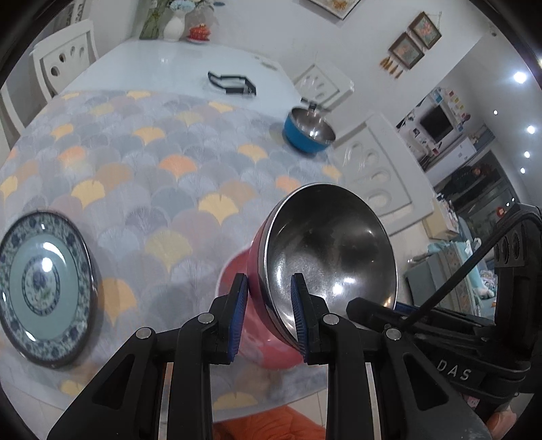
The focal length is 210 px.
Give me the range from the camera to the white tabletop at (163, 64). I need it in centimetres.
43.3
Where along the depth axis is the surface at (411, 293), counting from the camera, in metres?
1.640
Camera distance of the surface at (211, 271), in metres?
0.234
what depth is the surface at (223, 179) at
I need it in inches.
12.1
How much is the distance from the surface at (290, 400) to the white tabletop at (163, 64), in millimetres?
838
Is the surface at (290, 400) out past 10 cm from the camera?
yes
